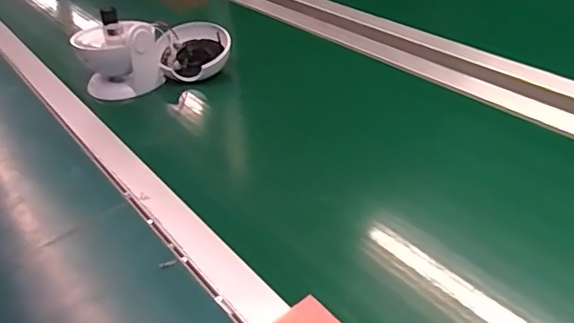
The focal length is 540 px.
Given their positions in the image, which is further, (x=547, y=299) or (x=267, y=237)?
(x=547, y=299)

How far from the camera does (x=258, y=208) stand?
3.352ft

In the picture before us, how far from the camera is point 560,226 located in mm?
1260

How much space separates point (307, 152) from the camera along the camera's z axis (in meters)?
1.120

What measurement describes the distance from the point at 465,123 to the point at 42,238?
99.5 centimetres

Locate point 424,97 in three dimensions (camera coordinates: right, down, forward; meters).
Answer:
(0.308, -0.143, 1.213)

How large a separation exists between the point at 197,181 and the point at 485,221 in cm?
69.0

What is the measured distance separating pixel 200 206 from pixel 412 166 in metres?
0.523

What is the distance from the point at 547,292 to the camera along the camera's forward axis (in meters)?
1.265

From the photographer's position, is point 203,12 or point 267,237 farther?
point 203,12

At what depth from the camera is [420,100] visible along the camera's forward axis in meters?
1.216

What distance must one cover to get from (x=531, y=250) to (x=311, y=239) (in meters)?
0.557

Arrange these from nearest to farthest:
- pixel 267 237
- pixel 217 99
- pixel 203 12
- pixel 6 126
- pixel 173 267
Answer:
pixel 173 267
pixel 6 126
pixel 217 99
pixel 267 237
pixel 203 12

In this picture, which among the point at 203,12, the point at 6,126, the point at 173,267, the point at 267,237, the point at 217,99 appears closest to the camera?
the point at 173,267

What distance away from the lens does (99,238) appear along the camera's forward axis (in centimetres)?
53.5

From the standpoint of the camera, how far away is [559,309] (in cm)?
124.1

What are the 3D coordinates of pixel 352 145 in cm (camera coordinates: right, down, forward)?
(14.4, -3.4, 118.3)

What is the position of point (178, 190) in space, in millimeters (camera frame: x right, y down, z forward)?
(-184, 49, 914)

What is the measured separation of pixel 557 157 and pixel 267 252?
0.679 meters

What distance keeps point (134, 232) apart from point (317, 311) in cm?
21.1

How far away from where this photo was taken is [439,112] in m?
1.231

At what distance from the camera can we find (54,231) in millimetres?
542

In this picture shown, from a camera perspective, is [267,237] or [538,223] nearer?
[267,237]
